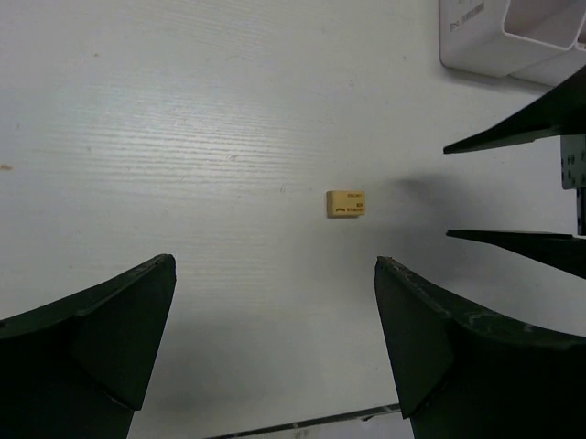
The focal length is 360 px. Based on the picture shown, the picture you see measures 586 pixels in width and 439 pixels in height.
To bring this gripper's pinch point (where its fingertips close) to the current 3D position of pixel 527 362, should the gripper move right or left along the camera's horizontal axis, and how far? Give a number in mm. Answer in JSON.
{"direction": "right", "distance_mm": 42}

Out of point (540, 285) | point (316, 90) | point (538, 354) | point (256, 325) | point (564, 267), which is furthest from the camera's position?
point (540, 285)

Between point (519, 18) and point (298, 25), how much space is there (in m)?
0.23

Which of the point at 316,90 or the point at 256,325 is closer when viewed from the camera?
the point at 256,325

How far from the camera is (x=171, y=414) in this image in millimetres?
276

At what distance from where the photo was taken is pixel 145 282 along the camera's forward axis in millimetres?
119

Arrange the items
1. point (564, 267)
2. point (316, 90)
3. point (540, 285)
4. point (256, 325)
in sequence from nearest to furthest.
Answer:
point (564, 267), point (256, 325), point (316, 90), point (540, 285)

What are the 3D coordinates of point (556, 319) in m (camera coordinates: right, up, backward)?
(0.324, -0.116, -0.426)

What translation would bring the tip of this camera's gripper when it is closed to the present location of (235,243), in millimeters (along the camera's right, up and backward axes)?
(-36, 0, -146)

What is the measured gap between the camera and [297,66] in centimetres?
31.7

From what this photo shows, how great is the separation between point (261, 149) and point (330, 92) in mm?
87

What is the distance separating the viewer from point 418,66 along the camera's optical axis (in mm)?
362

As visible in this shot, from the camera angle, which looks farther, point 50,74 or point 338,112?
point 338,112

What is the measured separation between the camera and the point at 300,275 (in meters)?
0.31

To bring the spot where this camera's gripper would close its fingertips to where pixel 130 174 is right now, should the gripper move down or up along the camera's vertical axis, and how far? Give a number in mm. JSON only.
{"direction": "up", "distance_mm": 53}

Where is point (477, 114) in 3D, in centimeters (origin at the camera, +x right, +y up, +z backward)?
(20.9, 11.8, -38.9)

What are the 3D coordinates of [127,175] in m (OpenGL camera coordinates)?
(-0.119, 0.036, -0.268)

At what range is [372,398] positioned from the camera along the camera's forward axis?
0.34 m

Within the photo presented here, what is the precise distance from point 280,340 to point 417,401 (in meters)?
0.22

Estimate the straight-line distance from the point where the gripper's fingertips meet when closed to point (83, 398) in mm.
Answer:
82

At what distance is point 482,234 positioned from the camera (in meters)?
0.25

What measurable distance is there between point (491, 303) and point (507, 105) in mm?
224

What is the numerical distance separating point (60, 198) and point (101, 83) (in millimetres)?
89

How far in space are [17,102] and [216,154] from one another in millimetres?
139

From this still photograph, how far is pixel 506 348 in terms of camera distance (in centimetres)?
5.9

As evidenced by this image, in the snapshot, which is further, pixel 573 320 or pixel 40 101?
pixel 573 320

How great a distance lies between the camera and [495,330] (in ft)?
0.23
